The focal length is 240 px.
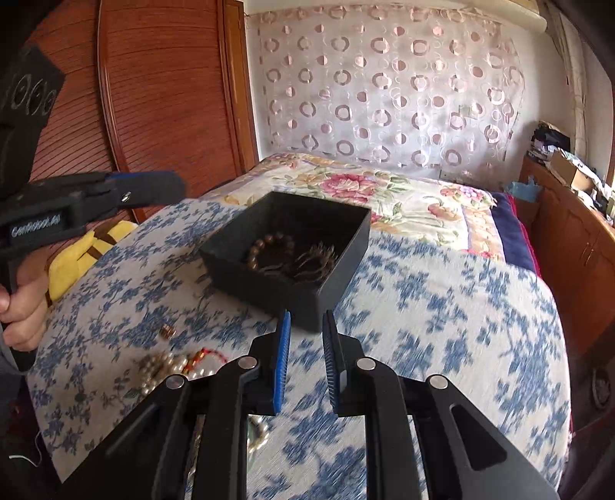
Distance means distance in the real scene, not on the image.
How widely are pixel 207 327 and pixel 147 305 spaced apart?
0.094 m

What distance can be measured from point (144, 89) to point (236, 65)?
53.75 inches

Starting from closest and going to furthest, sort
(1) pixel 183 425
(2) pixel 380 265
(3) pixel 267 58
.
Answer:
(1) pixel 183 425
(2) pixel 380 265
(3) pixel 267 58

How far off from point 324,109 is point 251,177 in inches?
44.53

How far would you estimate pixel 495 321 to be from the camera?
17.5 centimetres

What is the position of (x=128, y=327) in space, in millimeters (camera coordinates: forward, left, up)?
(202, 199, -76)

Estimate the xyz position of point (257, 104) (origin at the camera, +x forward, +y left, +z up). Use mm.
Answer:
(1901, 473, 1493)

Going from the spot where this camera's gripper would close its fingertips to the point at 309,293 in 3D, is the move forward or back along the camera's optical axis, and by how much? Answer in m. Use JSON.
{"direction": "forward", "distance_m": 0.030}

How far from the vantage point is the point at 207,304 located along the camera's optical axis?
0.227m

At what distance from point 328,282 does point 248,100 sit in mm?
2326

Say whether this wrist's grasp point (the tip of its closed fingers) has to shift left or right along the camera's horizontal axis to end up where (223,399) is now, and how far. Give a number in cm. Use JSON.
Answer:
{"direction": "left", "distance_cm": 2.6}

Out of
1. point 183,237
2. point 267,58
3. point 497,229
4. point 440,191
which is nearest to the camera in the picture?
point 183,237

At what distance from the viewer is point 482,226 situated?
0.788 meters

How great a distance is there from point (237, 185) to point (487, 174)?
1877 millimetres

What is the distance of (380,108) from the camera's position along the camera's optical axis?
155.0cm

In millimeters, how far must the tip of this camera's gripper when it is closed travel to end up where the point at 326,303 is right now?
53

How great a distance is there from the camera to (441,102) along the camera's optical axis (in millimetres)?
1297

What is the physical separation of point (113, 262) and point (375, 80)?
1.989 m

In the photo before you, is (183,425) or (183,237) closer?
(183,425)

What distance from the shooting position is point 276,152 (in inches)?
85.21

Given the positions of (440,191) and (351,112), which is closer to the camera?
(440,191)

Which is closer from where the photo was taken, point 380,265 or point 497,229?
point 380,265

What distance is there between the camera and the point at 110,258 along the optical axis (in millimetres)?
307

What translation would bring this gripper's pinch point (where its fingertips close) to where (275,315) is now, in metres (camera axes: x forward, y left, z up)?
(0.078, 0.029, -0.013)

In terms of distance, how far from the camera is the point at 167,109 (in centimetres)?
74.3

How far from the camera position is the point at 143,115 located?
0.653m

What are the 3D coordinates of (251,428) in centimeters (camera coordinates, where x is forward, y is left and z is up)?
(13.2, 3.8, -11.8)
